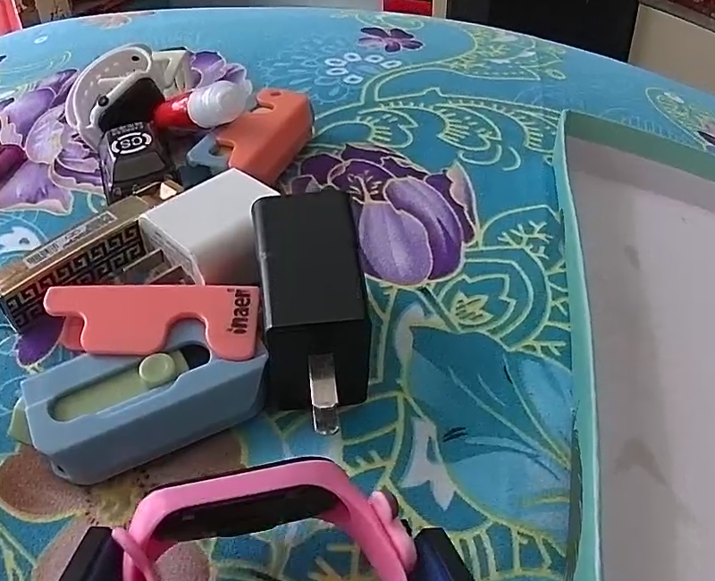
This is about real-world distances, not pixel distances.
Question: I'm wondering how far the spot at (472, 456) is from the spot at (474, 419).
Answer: 0.5 in.

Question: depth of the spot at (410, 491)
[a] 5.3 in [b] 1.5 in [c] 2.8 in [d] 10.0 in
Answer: a

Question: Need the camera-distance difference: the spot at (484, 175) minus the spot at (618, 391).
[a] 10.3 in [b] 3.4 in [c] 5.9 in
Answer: b

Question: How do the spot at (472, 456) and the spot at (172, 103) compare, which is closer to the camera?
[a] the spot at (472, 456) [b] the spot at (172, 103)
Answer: a

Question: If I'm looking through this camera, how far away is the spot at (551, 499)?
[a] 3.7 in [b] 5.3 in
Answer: b

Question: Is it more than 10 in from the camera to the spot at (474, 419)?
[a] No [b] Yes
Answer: a

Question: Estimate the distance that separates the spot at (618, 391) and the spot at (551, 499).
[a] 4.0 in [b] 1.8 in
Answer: b

